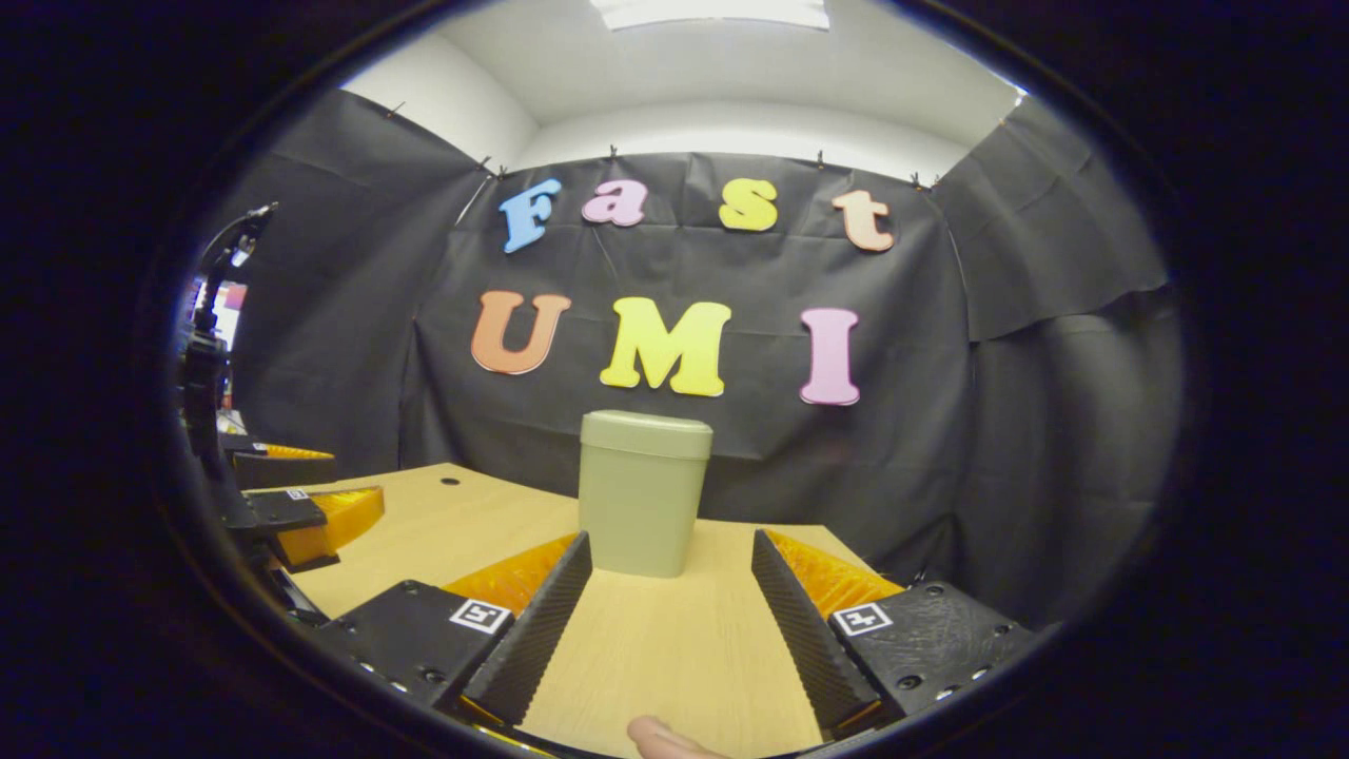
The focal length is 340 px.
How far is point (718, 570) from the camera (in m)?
0.532
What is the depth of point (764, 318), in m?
0.891
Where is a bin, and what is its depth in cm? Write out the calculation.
Pixel: (640, 492)
Endpoints: (578, 486), (699, 502)
Size in the image = sqrt((699 - 578)^2 + (502 - 486)^2) = 122 px
True size: about 18.5 cm
Distance from the camera = focal length * true size / size in the image = 340 * 18.5 / 122 = 51.6 cm
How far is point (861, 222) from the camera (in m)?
0.815
